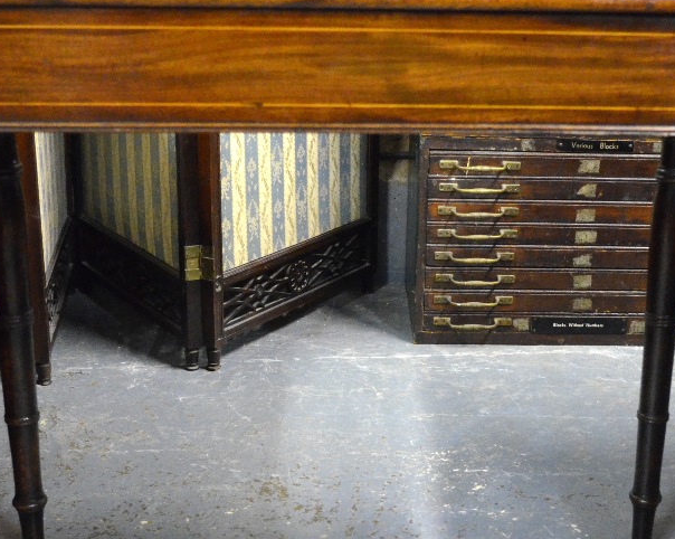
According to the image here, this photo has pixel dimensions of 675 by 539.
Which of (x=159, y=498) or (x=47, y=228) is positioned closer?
(x=159, y=498)

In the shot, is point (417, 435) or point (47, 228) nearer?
point (417, 435)

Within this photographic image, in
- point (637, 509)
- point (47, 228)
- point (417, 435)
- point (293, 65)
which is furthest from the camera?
point (47, 228)

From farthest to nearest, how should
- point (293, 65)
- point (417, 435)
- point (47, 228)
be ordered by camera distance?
point (47, 228)
point (417, 435)
point (293, 65)

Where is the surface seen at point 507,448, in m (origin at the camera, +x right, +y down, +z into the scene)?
(0.36, 0.38, 2.52)

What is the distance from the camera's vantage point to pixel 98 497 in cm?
226

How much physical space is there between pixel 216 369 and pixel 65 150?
0.97 m

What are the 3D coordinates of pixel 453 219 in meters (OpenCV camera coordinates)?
(0.30, -0.13, 3.17)

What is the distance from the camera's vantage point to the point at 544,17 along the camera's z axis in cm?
136

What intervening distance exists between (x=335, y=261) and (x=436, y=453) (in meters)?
1.12

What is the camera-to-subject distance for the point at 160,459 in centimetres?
243

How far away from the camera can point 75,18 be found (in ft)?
4.31

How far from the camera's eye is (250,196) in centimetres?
315

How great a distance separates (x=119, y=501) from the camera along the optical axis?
7.35 ft

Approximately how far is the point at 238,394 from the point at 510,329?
82cm

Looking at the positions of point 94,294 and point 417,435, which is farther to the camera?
point 94,294

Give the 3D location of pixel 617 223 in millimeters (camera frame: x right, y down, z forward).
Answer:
(730, -120, 3169)

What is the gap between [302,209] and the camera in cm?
334

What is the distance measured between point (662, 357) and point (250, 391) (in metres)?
1.14

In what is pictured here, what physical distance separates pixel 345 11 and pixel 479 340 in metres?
1.98

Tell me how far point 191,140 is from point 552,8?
5.48 ft

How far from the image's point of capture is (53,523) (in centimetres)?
215

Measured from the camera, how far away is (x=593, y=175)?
314cm
